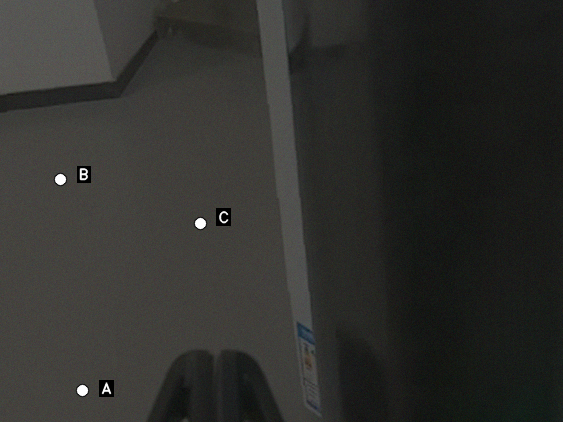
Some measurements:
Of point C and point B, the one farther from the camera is point B.
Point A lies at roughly 29.7 in from the camera.
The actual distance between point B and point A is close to 22.2 in.
